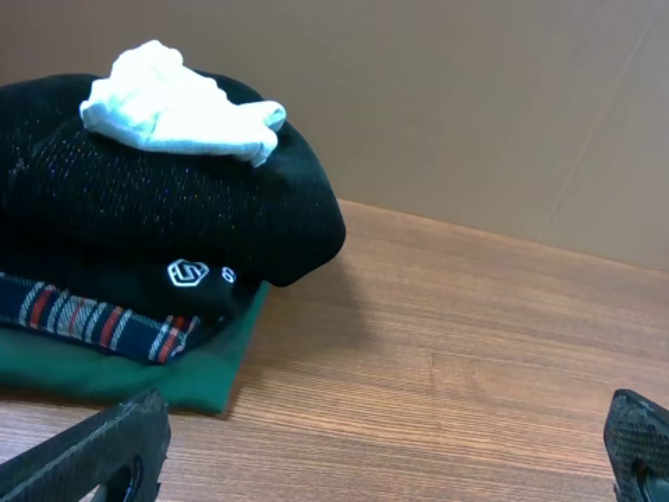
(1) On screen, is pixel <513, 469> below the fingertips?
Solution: Yes.
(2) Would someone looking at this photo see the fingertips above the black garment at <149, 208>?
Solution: No.
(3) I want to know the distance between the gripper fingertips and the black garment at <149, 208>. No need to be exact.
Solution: Close to 21 cm.
